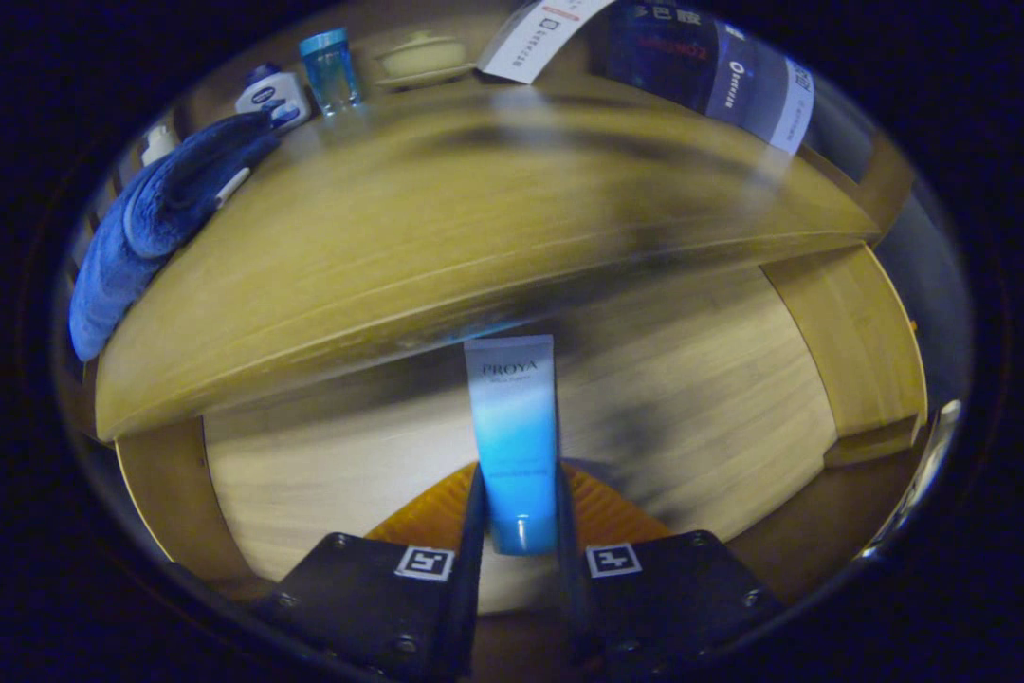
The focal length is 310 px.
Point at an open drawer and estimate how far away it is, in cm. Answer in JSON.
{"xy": [685, 417], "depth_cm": 15.0}
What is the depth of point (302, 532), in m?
0.125
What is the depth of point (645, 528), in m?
0.082
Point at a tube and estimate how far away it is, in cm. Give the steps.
Location: (513, 436)
Edge pixels: (477, 449), (560, 443)
Apparent span = sqrt((560 - 477)^2 + (449 - 443)^2) = 83 px
Physical span ≈ 3.7 cm
Distance from the camera = focal length * physical span / apparent span = 310 * 3.7 / 83 = 13.8 cm
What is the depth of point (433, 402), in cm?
15.7
